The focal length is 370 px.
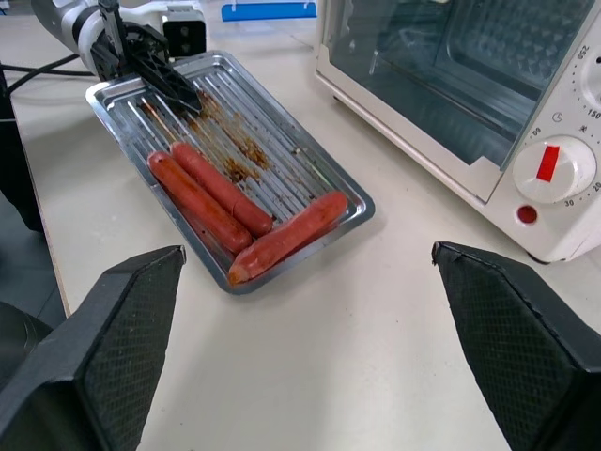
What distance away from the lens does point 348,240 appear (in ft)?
0.950

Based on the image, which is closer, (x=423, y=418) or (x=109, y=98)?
(x=423, y=418)

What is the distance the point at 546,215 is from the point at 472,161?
72 millimetres

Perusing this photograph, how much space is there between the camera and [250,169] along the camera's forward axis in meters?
0.324

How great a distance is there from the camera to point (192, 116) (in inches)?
13.43

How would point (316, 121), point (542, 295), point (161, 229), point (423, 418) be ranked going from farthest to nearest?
point (316, 121)
point (161, 229)
point (423, 418)
point (542, 295)

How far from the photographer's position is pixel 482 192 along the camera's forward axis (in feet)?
0.949

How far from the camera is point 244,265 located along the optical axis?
0.782ft

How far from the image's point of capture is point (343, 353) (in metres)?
0.224

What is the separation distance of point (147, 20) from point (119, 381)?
1.290 feet

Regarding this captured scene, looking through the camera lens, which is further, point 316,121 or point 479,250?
point 316,121

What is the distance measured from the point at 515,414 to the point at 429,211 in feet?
0.869

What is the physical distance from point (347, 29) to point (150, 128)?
9.24 inches

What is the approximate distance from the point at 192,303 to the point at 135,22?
27.8cm

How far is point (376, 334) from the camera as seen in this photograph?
233 mm

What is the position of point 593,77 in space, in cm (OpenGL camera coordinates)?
(16.8, 8.4, -20.7)

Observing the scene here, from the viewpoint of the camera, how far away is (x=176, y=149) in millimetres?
294

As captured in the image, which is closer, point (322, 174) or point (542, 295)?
point (542, 295)

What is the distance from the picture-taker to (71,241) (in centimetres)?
28.1

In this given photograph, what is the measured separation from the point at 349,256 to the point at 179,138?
18.1cm

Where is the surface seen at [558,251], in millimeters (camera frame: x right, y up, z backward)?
(182, -18, -254)

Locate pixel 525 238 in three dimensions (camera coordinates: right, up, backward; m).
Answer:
(0.168, -0.009, -0.268)

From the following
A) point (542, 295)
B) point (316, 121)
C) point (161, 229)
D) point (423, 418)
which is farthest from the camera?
point (316, 121)
